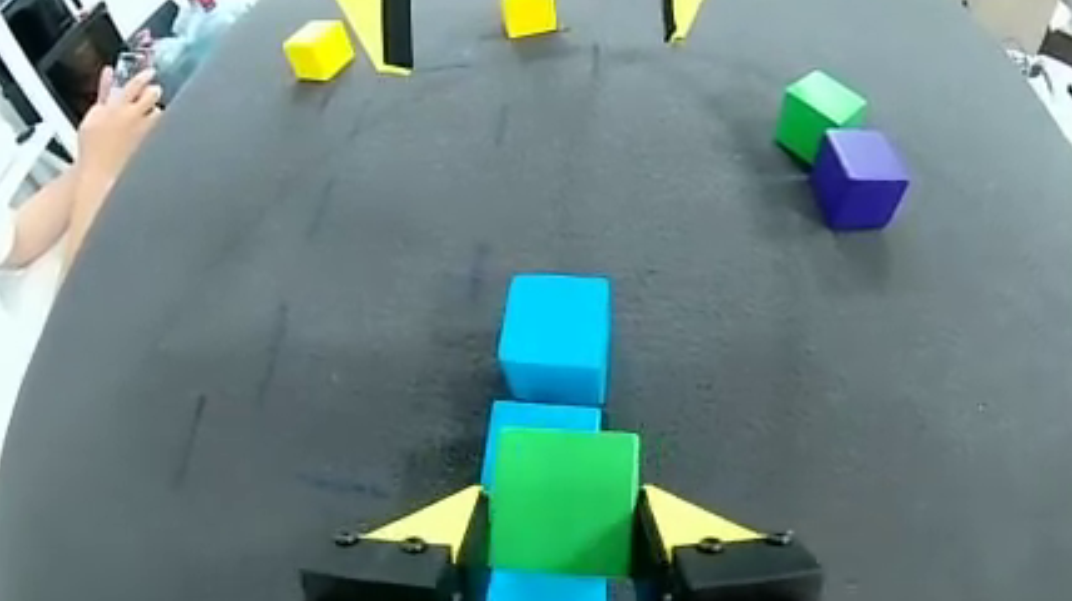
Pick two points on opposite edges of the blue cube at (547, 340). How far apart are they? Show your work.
Actual size ≈ 3.1 cm
Opposite edges: (502, 340), (607, 340)
Size in the image = 607 - 502 = 105 px
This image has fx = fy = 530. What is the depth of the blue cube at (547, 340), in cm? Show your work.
Depth = focal length · actual size / size in the image = 530 · 3.1 / 105 = 15.6 cm
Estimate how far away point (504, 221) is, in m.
0.218
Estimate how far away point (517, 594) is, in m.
0.114
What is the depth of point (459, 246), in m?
0.213
